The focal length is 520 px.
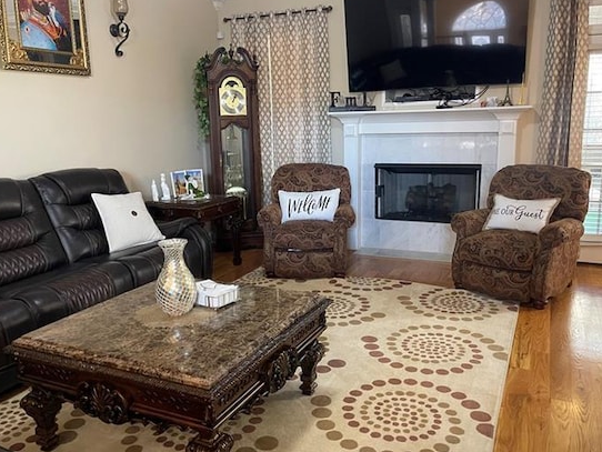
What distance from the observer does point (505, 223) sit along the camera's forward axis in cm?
390

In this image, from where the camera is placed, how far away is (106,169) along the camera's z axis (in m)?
4.01

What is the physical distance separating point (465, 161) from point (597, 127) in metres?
1.11

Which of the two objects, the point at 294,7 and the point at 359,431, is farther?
the point at 294,7

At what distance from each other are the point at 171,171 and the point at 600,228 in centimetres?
395

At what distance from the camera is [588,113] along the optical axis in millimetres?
4397

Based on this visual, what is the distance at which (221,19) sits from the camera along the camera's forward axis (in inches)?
220

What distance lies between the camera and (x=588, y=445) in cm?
210

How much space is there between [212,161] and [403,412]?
3480 millimetres

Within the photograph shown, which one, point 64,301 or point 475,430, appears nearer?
point 475,430

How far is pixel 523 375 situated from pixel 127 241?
103 inches

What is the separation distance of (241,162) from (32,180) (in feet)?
7.37

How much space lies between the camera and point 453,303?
145 inches

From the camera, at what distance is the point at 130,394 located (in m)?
1.83

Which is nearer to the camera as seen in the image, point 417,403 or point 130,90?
point 417,403

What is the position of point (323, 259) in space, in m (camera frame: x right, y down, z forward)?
(0.19, 0.27, 4.24)

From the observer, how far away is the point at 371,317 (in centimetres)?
345

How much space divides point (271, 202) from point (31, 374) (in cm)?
291

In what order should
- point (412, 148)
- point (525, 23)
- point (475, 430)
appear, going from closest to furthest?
point (475, 430)
point (525, 23)
point (412, 148)

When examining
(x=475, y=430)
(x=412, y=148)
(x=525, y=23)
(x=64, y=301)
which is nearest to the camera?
(x=475, y=430)

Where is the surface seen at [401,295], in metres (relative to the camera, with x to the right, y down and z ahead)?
(0.75, 0.52, 3.86)

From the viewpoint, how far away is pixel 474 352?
2.92m

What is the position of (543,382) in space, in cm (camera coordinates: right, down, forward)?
(122, 78, 260)
